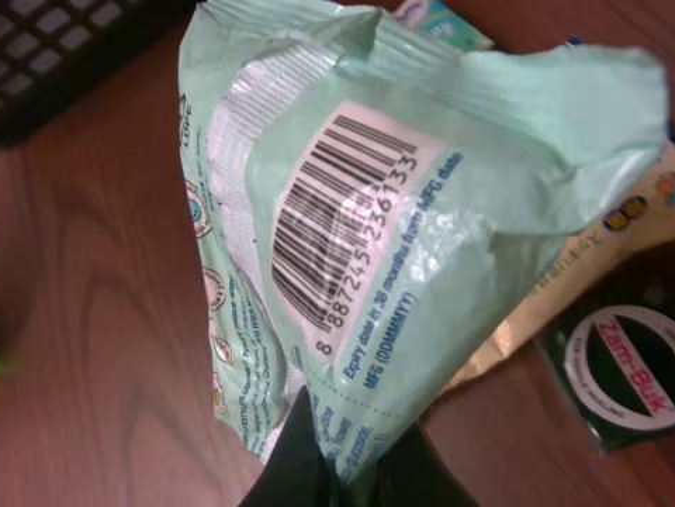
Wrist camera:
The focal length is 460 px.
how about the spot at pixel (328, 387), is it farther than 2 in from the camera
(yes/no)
Yes

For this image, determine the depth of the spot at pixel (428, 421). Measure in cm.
25.3 cm

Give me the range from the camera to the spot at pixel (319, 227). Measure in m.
0.068 m

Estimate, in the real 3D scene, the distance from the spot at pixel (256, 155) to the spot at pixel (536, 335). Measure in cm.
19.3 cm

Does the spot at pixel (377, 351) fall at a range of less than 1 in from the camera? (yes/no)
No

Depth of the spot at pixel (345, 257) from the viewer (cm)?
6.5 cm

